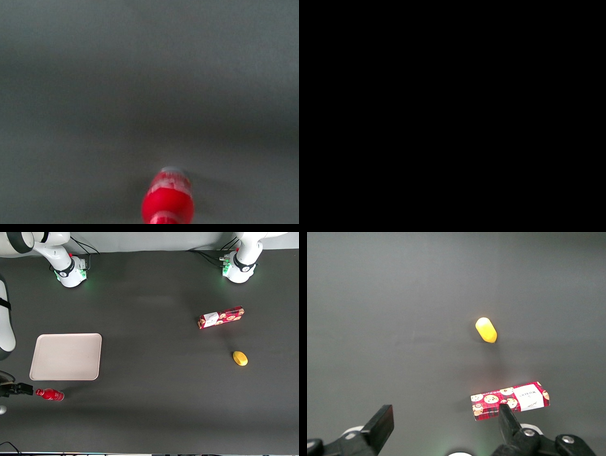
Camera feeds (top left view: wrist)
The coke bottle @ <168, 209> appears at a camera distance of 27.5 centimetres.
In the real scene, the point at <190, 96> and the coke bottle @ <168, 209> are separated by 17.3 centimetres, point to point.
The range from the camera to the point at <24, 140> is 42.3 centimetres.
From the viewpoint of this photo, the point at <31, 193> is 42.2 centimetres away.
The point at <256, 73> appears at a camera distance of 39.8 centimetres.
